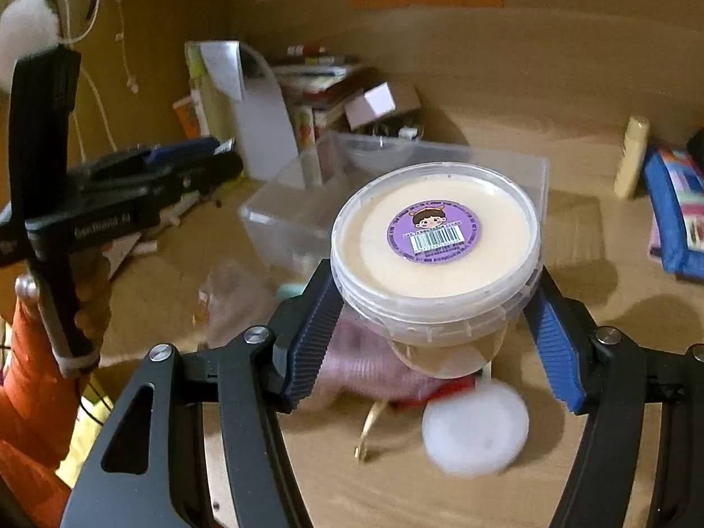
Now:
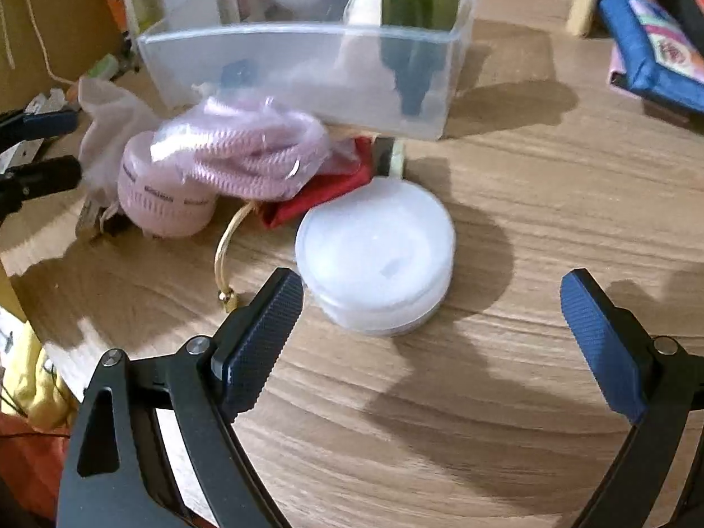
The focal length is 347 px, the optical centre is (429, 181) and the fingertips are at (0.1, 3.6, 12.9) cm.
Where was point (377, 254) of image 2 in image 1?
[478, 435]
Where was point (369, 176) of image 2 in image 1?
[472, 381]
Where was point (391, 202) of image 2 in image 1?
[486, 398]
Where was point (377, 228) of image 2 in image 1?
[477, 417]
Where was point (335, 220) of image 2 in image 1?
[448, 412]
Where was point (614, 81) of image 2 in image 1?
[653, 253]
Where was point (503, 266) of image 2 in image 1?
[557, 427]
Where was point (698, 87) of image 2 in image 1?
out of view
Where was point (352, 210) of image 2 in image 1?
[460, 404]
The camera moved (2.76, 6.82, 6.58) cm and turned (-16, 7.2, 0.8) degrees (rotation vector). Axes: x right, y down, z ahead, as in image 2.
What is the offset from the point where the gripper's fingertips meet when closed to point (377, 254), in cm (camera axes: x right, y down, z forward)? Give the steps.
In image 1: (478, 435)
Lens distortion: too large to triangulate
Estimated depth ≈ 12.9 cm
Right of the camera = (x − centre x) × depth ÷ focal length = (377 − 429) × 12.9 ÷ 347 = -1.9 cm
Down from the camera = (y − centre y) × depth ÷ focal length = (254 − 181) × 12.9 ÷ 347 = 2.7 cm
Offset = (right, down, depth) − fingertips = (-1.9, 2.7, 12.9) − (0.1, 3.6, 12.9) = (-2.0, -0.9, 0.0) cm
Between the fingers? maybe
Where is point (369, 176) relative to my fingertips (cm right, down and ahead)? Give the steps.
In image 1: (472, 381)
Lens distortion: too large to triangulate
Estimated depth ≈ 14.4 cm
Right of the camera = (x − centre x) × depth ÷ focal length = (369 − 429) × 14.4 ÷ 347 = -2.5 cm
Down from the camera = (y − centre y) × depth ÷ focal length = (176 − 181) × 14.4 ÷ 347 = -0.2 cm
Offset = (right, down, depth) − fingertips = (-2.5, -0.2, 14.4) − (0.1, 3.6, 12.9) = (-2.6, -3.8, 1.5) cm
Between the fingers? no
